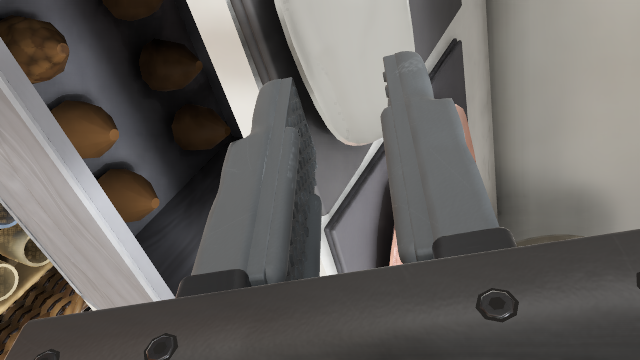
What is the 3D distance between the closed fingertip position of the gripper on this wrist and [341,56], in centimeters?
8.8

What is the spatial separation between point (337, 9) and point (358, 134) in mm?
57

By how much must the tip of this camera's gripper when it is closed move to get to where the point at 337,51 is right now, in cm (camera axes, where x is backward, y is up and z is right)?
(-7.7, 3.6, 0.0)

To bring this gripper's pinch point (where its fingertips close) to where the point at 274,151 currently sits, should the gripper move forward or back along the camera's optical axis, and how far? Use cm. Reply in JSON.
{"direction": "back", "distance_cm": 3.5}

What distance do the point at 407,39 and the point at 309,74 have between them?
0.104m

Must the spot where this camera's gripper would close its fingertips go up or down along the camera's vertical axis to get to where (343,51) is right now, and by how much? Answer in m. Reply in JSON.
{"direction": "up", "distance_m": 0.038}

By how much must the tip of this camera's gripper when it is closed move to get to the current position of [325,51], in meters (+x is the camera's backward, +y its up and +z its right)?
(-0.067, 0.034, -0.006)

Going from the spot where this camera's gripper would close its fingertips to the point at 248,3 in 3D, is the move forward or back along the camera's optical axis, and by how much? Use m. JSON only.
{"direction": "forward", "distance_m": 0.030}

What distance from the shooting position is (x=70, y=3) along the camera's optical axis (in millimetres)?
467

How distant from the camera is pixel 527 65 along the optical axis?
0.498 metres

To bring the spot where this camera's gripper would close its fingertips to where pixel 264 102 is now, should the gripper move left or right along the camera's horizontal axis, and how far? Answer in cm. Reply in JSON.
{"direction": "left", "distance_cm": 2.3}

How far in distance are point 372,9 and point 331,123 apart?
0.080 meters

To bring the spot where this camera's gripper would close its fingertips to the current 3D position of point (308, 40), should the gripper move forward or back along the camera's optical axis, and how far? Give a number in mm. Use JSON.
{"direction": "forward", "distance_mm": 46}

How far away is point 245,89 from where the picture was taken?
20.8 centimetres

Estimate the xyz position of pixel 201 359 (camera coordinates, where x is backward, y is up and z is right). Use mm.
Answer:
(-64, -23, -15)

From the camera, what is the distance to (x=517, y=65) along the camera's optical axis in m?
0.502

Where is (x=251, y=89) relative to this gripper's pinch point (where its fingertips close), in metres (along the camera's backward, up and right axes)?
(-0.055, 0.015, -0.036)

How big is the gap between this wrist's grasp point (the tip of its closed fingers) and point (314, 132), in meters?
0.077

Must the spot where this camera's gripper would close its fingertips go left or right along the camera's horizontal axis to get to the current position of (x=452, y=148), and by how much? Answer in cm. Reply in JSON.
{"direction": "right", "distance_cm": 1.8}

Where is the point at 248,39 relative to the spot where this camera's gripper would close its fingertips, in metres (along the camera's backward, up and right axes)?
(-0.040, 0.031, -0.035)
